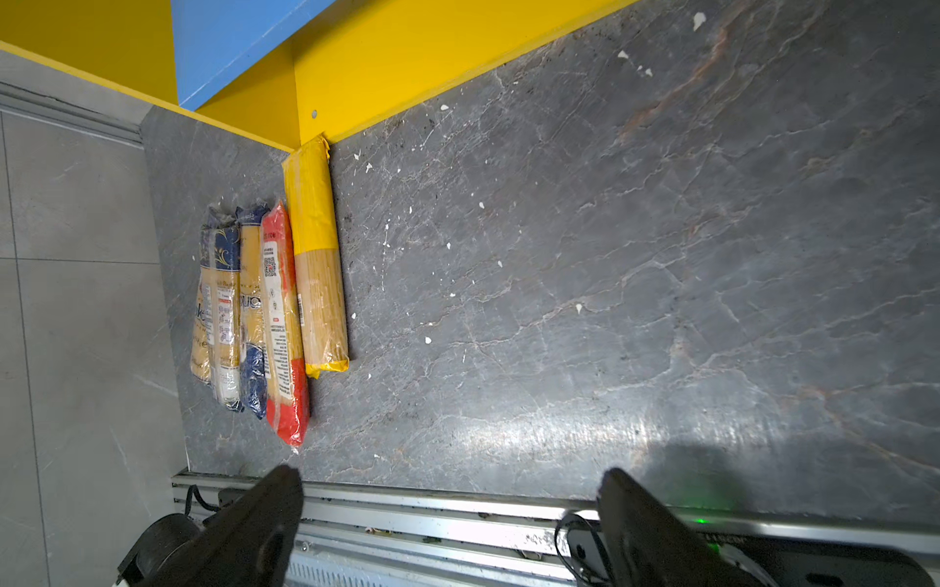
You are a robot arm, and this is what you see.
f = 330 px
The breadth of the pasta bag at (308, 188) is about 56 mm.
